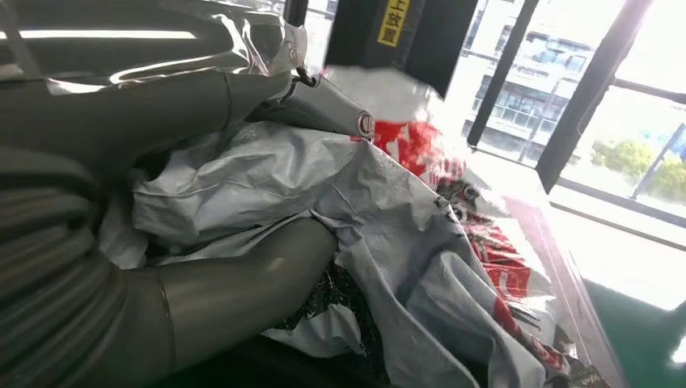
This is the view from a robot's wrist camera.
The photo places the surface at 422,75 at a depth of 0.375 metres.
